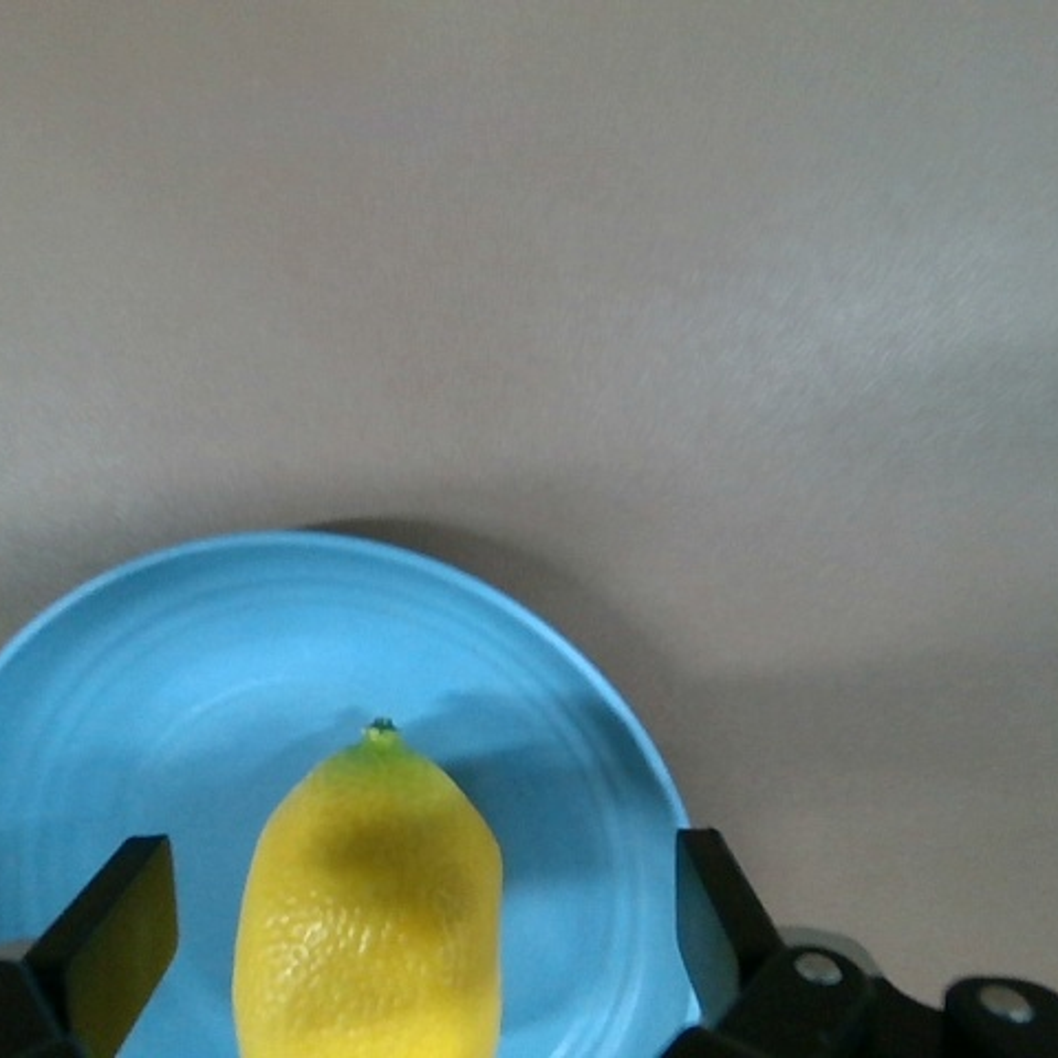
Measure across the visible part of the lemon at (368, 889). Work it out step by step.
Physical size ≈ 5.5 cm
Opposite edges: (245, 889), (499, 889)
Size in the image = 499 - 245 = 254 px
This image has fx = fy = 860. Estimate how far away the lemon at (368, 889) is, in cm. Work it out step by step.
Depth = focal length · physical size / size in the image = 860 · 5.5 / 254 = 18.6 cm
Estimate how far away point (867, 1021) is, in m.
0.10
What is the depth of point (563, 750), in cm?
21.2
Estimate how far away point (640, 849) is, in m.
0.21
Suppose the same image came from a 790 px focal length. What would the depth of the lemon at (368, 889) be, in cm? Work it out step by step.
Depth = focal length · physical size / size in the image = 790 · 5.5 / 254 = 17.1 cm
